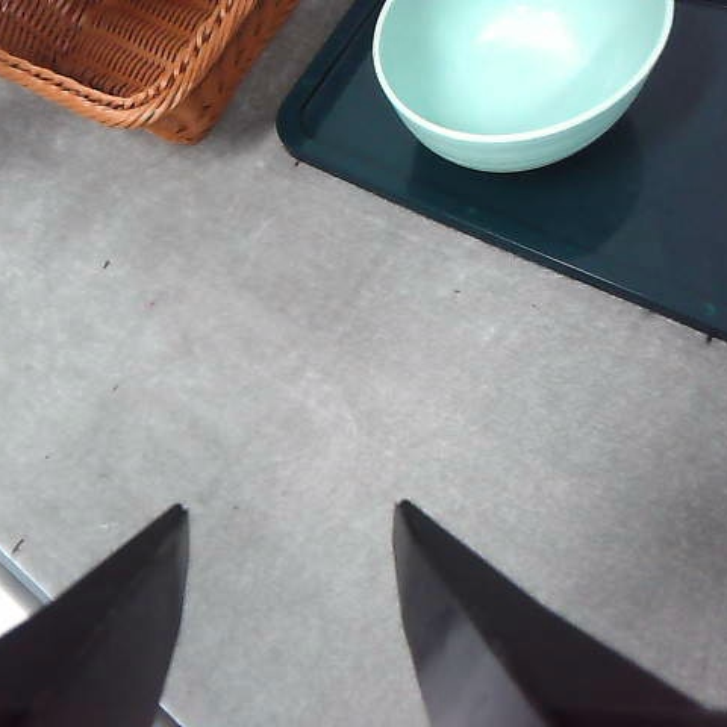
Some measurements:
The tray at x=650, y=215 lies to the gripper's right.
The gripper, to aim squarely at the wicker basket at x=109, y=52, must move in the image up.
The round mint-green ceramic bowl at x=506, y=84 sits 34.0 cm from the camera.
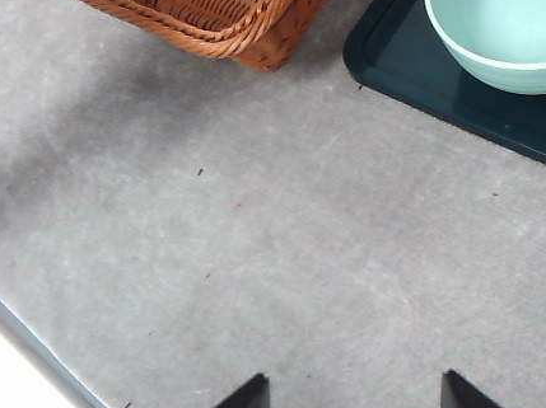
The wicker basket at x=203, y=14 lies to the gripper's left.
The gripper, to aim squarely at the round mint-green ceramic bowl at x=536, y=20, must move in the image up.
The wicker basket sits 42.8 cm from the camera.
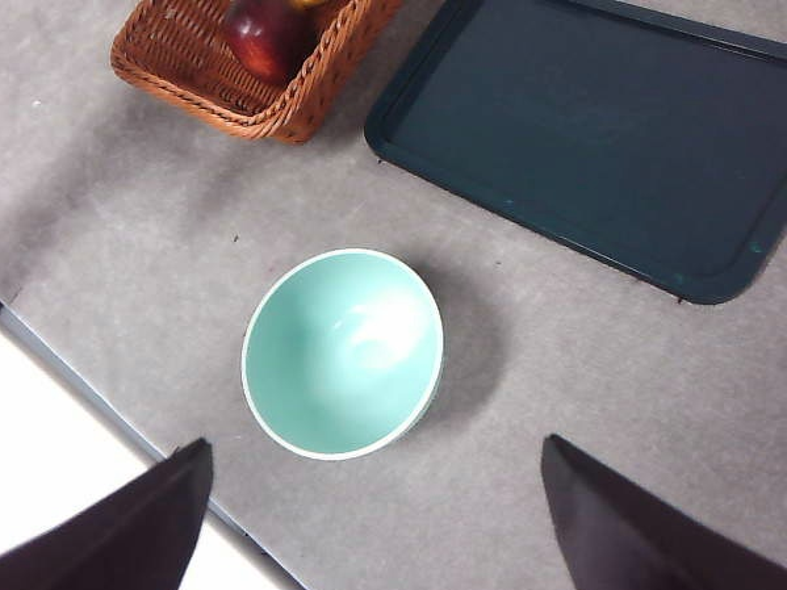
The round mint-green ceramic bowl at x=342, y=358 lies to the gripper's left.
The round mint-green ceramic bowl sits 38.4 cm from the camera.
